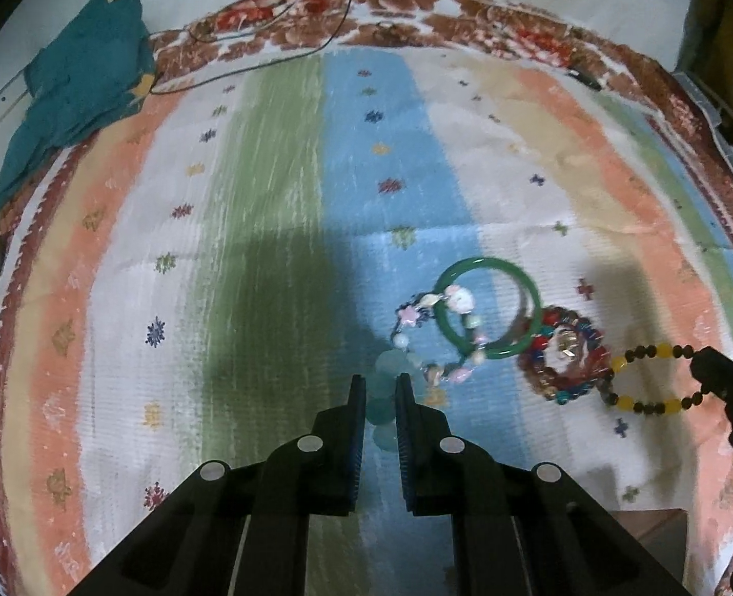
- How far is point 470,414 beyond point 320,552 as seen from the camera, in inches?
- 1.7 in.
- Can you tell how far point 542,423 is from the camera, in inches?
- I'd estimate 6.7 in.
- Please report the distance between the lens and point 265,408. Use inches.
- Approximately 6.8 in.
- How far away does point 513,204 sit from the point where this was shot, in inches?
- Its depth is about 9.6 in.
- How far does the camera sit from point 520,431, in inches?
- Maybe 6.7 in.
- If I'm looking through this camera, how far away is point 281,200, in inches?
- About 9.7 in.
